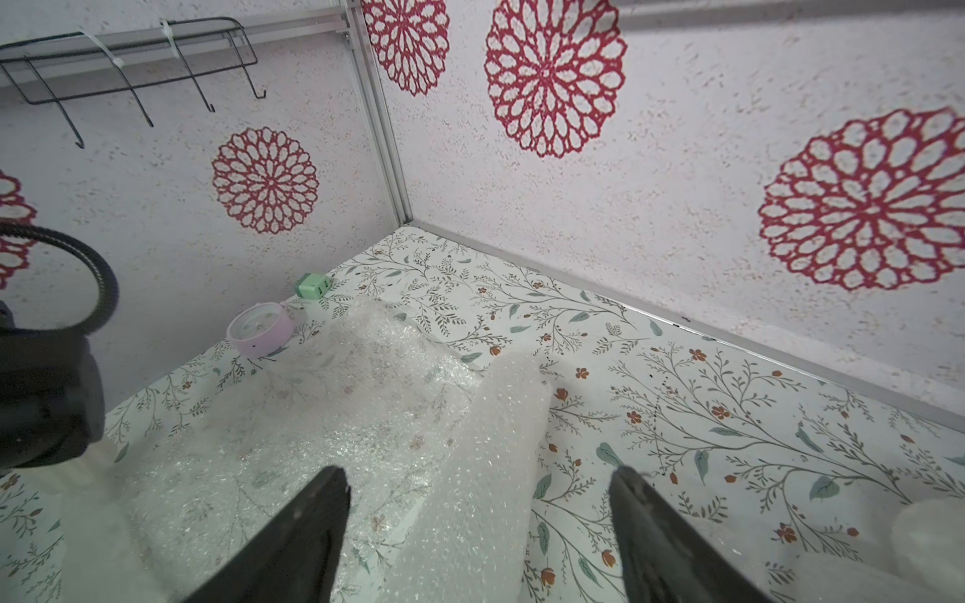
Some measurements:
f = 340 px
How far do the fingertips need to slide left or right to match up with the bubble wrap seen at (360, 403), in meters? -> Maybe 0.155 meters to the left.
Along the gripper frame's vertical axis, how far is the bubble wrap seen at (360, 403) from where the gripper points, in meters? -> Move the gripper 0.220 meters down.
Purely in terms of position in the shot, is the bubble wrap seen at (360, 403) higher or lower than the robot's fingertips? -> In the shot, the bubble wrap seen at (360, 403) appears higher than the robot's fingertips.
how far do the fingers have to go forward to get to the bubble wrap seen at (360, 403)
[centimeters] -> That'd be 26.6 centimeters.
